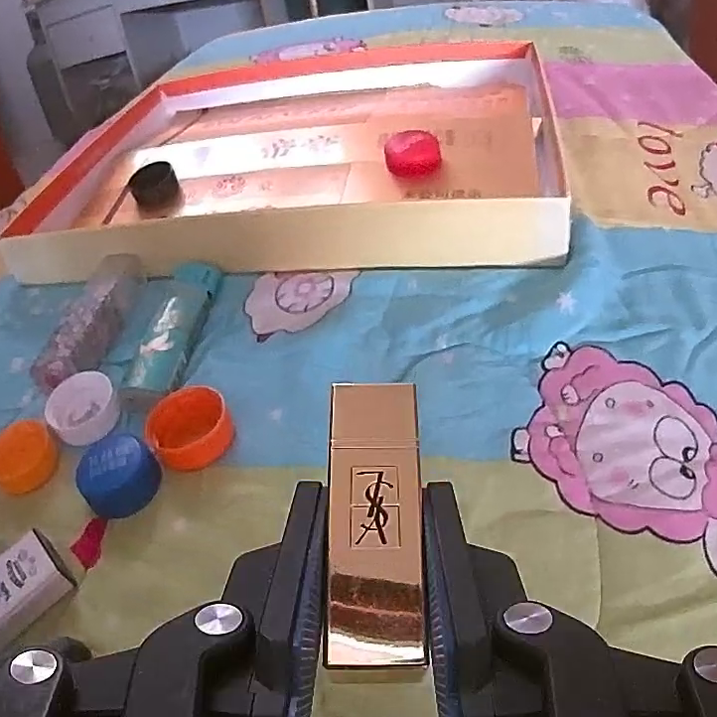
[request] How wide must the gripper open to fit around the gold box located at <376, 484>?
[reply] 0.7 in.
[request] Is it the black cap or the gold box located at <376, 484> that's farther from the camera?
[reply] The black cap.
